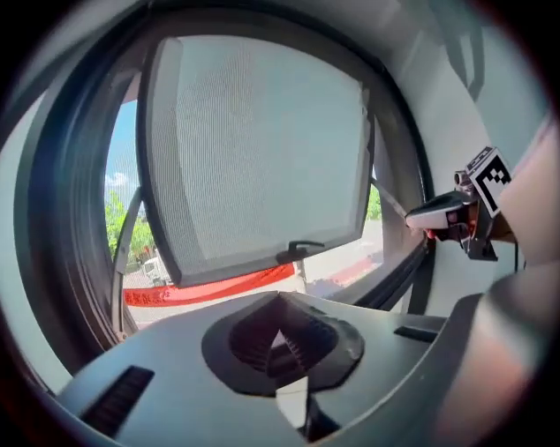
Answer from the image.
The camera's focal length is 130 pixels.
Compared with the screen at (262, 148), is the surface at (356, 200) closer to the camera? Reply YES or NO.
NO
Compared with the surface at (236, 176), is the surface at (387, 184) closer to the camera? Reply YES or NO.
NO
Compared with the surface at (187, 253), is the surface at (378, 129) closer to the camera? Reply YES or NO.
NO
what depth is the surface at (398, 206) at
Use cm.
42.6 cm
